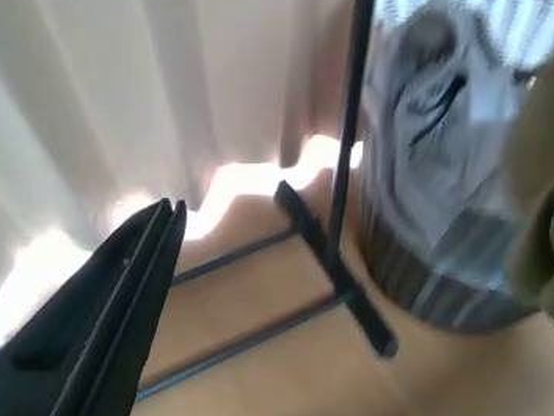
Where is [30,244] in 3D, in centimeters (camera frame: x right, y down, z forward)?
(-36.1, 5.4, 78.8)

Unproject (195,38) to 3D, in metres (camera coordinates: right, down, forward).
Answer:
(-0.103, -0.218, 0.679)

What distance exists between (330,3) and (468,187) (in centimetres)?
38.2

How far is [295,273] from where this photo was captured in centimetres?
87.6

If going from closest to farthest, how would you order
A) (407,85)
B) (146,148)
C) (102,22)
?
(407,85) < (102,22) < (146,148)

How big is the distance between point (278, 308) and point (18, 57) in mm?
497

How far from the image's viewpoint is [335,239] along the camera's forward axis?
0.825 meters

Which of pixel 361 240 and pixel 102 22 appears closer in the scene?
pixel 102 22

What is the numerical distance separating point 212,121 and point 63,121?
20.8 centimetres

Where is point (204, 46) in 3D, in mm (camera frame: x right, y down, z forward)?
(-93, -213, 694)

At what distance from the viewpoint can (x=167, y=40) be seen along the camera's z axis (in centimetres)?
65.7

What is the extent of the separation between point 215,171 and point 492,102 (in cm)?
52.4

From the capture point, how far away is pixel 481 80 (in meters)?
0.420

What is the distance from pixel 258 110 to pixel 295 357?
15.24 inches

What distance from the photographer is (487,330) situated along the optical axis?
0.787 metres

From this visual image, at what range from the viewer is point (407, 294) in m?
0.785

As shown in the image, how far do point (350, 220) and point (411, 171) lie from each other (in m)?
0.444

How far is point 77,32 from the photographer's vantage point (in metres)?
0.600

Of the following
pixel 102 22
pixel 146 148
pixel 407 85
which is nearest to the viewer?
pixel 407 85

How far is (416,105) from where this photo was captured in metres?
0.446

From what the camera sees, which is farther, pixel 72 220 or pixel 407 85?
pixel 72 220

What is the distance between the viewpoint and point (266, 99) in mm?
798

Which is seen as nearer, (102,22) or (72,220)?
(102,22)
